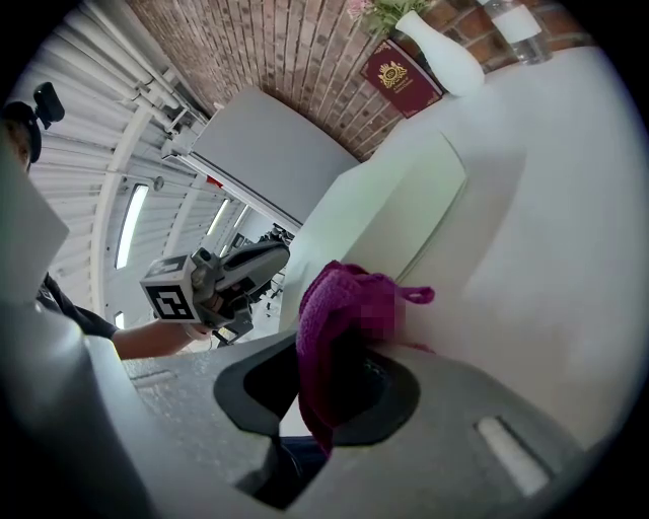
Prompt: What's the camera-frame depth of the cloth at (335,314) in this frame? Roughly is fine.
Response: Approximately 9 centimeters.

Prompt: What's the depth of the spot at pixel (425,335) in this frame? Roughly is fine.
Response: Approximately 9 centimeters.

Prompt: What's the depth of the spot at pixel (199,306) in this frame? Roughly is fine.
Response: Approximately 15 centimeters.

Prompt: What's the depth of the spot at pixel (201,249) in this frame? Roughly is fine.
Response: Approximately 19 centimeters.

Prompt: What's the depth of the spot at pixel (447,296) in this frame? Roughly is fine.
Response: Approximately 9 centimeters.

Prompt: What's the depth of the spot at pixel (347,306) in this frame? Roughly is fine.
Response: Approximately 9 centimeters.

